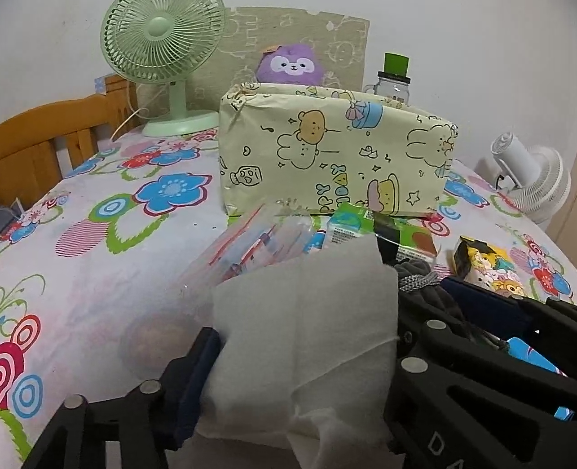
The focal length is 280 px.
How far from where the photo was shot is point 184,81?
460mm

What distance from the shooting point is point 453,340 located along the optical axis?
0.221 feet

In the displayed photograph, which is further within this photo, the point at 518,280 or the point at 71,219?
the point at 71,219

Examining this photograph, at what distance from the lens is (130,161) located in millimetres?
349

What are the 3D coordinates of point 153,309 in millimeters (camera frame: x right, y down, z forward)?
(-78, 42, 142)

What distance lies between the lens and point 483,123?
660mm

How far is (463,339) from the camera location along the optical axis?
67 mm

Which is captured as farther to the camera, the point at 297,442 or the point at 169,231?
the point at 169,231

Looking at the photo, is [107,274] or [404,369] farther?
[107,274]

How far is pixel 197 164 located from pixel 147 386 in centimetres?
30.4

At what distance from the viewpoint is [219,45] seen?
1.715ft

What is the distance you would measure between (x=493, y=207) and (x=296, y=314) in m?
0.360

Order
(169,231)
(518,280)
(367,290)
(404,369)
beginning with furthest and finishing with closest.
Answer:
(169,231) > (518,280) > (367,290) > (404,369)

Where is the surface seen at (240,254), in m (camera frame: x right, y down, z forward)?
(-0.027, 0.011, 0.152)

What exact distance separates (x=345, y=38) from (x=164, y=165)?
0.529 metres

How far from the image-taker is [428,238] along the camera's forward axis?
0.542 feet

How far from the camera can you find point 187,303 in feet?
0.484

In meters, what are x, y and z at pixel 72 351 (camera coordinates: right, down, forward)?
(-0.121, 0.061, 0.109)

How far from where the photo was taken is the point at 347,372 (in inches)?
2.85

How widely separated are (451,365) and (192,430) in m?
0.078

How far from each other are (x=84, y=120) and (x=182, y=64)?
37.7 centimetres

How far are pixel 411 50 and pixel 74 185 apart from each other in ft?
2.541

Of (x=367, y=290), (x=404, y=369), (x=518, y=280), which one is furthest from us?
(x=518, y=280)
